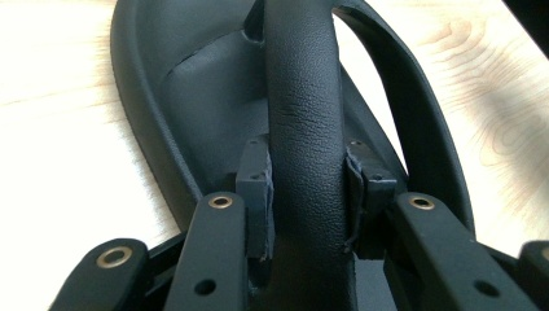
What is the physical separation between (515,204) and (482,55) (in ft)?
0.571

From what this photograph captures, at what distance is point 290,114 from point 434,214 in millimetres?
45

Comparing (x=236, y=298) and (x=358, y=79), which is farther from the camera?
(x=358, y=79)

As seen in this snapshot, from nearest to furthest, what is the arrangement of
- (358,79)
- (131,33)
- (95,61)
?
(131,33), (95,61), (358,79)

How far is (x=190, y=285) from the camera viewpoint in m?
0.049

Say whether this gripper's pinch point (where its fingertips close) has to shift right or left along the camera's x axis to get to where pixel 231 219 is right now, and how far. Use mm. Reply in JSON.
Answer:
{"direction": "left", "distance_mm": 20}

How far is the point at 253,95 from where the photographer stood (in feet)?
0.424

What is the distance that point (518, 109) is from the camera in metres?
0.287

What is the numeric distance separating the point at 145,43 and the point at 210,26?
0.126 feet

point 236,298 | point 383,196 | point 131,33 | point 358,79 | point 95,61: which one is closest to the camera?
point 236,298

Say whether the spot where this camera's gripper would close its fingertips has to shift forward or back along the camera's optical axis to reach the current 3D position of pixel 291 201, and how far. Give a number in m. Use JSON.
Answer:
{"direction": "back", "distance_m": 0.028}

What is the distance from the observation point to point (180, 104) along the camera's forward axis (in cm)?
10.2

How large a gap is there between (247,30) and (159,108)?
0.073m

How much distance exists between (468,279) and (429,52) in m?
0.259

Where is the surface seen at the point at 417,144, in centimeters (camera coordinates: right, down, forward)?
(5.8, -0.5, 11.4)

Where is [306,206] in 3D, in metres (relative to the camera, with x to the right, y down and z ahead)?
(0.009, 0.015, 0.082)

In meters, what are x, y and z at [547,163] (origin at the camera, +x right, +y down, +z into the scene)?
(0.260, 0.008, 0.266)

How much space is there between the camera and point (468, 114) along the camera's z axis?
0.240 metres

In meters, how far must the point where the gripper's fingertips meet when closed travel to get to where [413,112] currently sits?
0.050

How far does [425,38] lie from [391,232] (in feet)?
0.841

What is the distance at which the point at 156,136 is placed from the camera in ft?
0.283

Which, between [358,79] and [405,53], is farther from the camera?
[358,79]

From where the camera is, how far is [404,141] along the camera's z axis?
0.390 ft

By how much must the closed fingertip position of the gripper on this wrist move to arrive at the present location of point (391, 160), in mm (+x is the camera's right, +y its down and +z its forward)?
(59, 1, 54)

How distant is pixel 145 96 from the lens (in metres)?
0.089

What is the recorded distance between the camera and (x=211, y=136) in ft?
0.340

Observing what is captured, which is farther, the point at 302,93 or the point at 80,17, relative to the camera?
the point at 80,17
